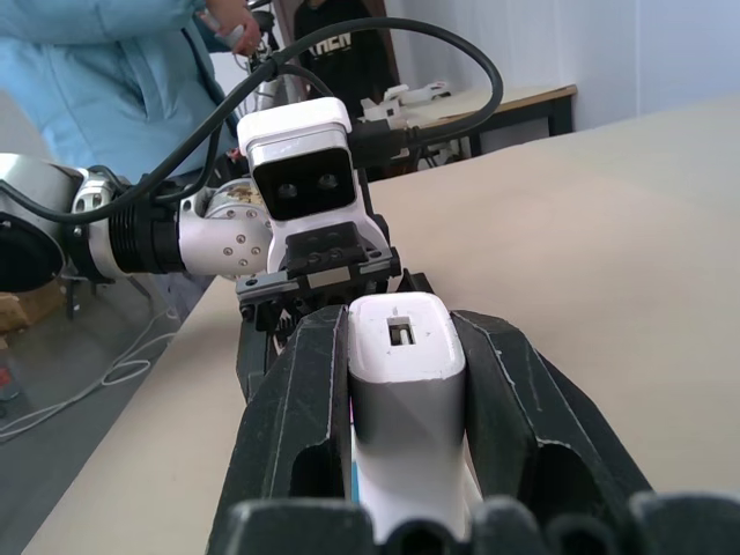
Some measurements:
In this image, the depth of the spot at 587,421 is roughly 6.2 cm.
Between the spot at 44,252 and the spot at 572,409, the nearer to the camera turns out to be the spot at 572,409.
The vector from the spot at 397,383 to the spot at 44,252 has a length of 26.5 cm.
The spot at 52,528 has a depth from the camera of 20.2 cm.
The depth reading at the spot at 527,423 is 6.1 cm.
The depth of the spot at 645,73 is 88.9 cm.
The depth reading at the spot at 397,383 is 8.0 cm.
